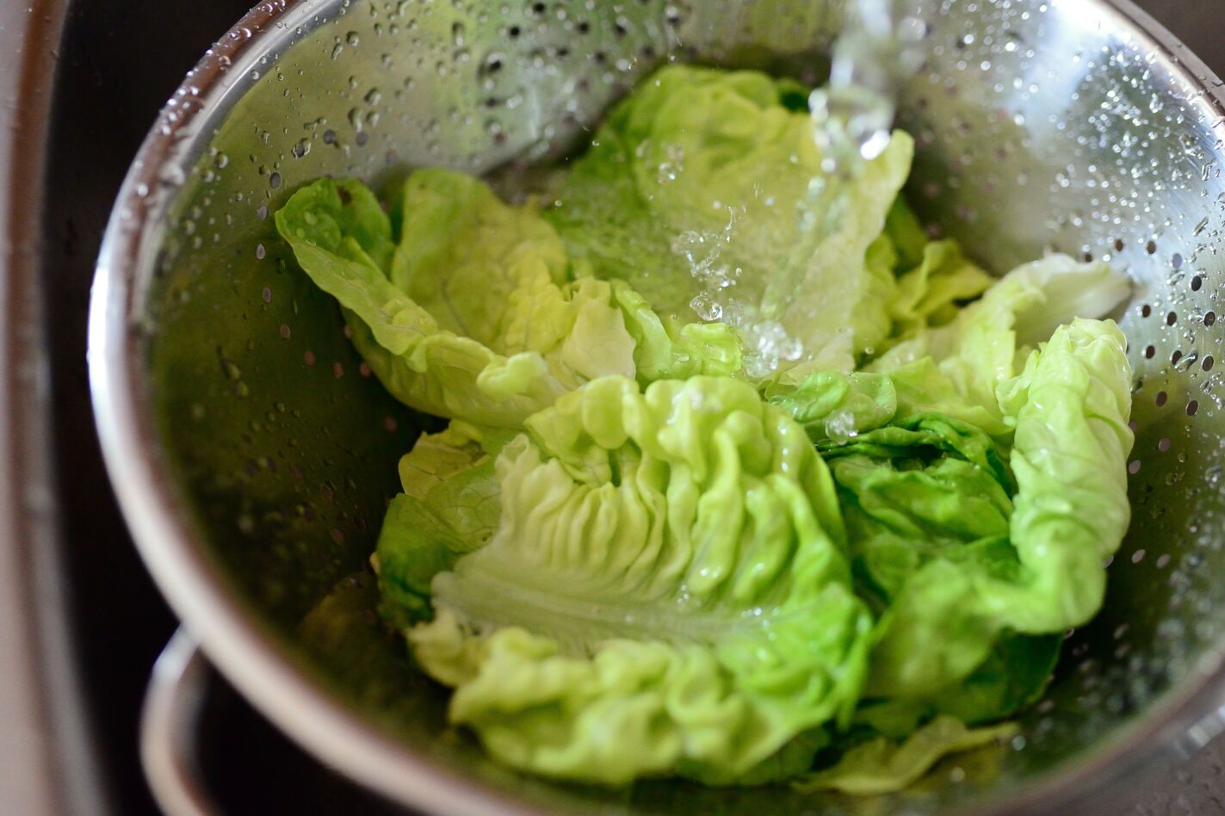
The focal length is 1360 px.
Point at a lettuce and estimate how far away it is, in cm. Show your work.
Position in the image: (718, 459)
Edges: (277, 225), (1104, 583)
Span in the image = √((1104 − 277)² + (583 − 225)²) = 901 px
True span ≈ 19.9 cm
Depth = focal length × true span / span in the image = 1360 × 19.9 / 901 = 30.0 cm
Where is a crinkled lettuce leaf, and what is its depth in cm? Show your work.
Position in the image: (652, 588)
Edges: (437, 679), (833, 510)
Span in the image = √((833 − 437)² + (679 − 510)²) = 431 px
True span ≈ 9.0 cm
Depth = focal length × true span / span in the image = 1360 × 9.0 / 431 = 28.4 cm
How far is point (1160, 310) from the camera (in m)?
0.340
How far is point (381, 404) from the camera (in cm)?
35.0
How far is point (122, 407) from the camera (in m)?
0.251
